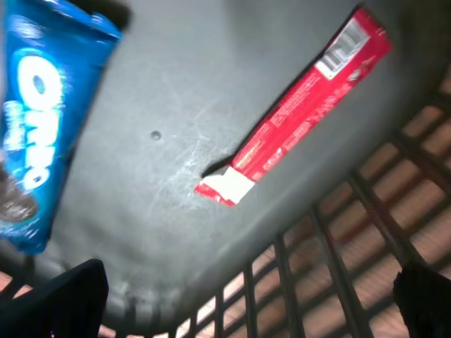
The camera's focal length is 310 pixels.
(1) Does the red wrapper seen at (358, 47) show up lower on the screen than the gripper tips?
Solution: No.
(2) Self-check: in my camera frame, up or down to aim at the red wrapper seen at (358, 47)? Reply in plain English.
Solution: Looks like up.
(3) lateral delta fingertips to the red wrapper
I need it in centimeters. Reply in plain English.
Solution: That's 6.5 cm right.
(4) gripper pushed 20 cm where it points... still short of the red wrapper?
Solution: no
